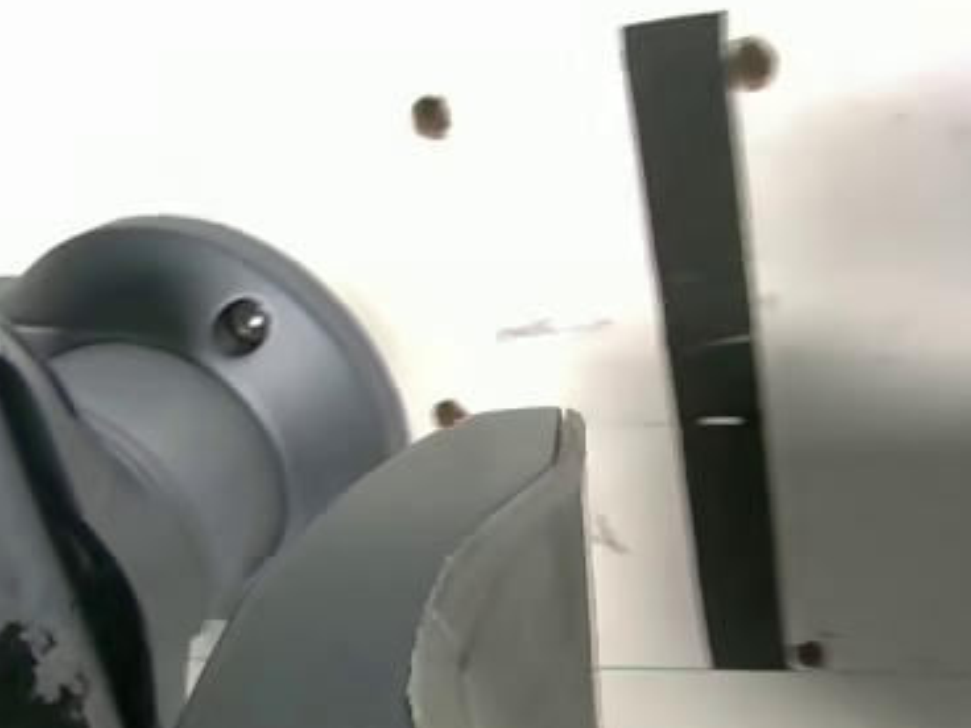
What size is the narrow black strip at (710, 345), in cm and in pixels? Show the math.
Real size ≈ 14.9 cm
Endpoints: (672, 19), (749, 669)
Apparent size = sqrt((749 - 672)^2 + (669 - 19)^2) = 655 px
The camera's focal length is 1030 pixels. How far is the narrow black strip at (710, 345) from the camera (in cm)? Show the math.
Distance = focal length * real size / apparent size = 1030 * 14.9 / 655 = 23.4 cm
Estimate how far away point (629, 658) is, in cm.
26.7
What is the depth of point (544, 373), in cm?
23.0
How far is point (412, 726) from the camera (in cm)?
7.5
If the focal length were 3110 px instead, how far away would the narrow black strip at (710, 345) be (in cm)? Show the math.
Distance = focal length * real size / apparent size = 3110 * 14.9 / 655 = 70.7 cm
